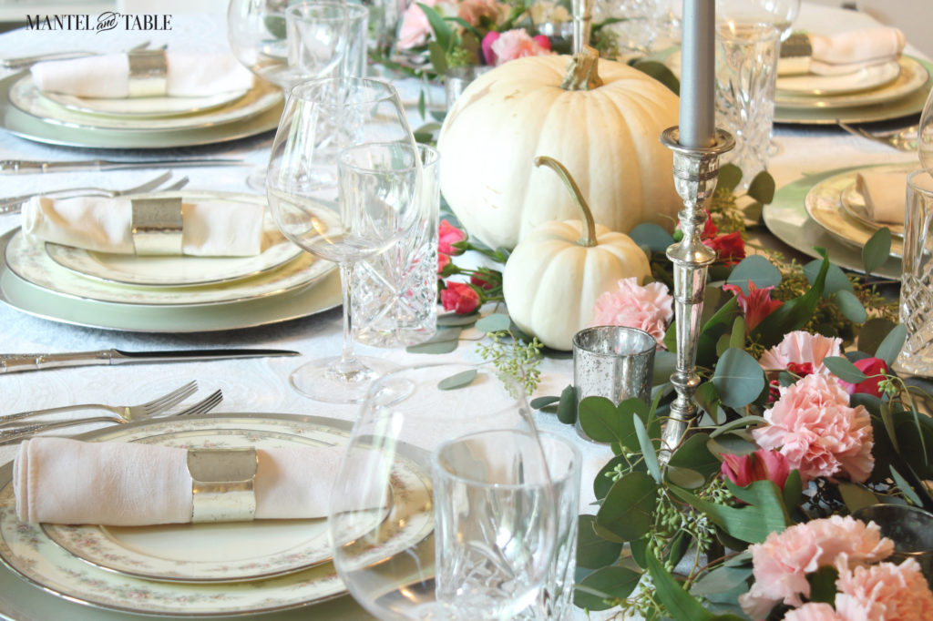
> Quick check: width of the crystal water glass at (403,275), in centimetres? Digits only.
6.4
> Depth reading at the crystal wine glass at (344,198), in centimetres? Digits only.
115.3
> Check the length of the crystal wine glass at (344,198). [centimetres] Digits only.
23.4
